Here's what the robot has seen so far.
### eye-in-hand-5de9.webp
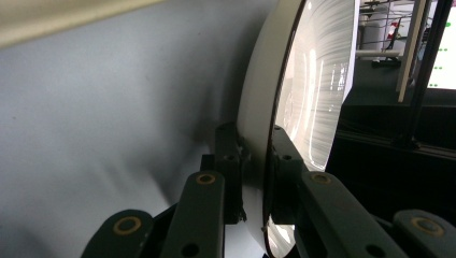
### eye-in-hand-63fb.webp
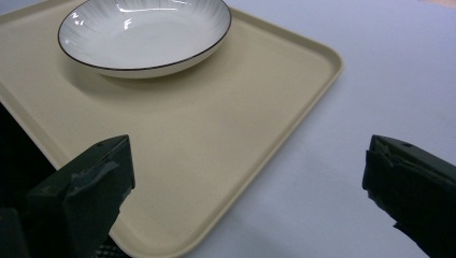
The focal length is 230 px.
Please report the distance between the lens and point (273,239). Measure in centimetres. 15.1 centimetres
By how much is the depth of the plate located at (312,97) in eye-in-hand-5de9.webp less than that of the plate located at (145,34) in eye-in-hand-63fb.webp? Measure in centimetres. 5.7 centimetres
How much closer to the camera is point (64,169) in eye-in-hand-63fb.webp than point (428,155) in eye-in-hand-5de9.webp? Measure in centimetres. 102.3 centimetres
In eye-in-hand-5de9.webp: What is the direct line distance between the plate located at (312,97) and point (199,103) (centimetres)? 15.2 centimetres
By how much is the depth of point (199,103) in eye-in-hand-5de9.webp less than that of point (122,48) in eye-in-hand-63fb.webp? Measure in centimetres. 15.6 centimetres
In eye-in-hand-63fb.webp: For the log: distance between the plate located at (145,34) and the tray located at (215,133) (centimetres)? 17.2 centimetres
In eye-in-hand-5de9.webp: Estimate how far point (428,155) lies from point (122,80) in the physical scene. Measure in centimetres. 141.1 centimetres
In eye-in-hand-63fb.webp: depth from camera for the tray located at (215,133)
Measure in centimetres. 19.9 centimetres
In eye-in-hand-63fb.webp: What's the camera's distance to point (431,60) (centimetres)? 26.7 centimetres
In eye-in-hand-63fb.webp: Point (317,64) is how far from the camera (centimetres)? 25.8 centimetres
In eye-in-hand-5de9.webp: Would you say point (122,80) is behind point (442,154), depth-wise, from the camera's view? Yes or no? no
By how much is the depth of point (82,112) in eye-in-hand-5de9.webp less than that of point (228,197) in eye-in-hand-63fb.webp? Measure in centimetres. 9.4 centimetres
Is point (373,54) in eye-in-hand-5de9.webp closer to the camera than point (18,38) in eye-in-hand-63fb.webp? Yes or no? no
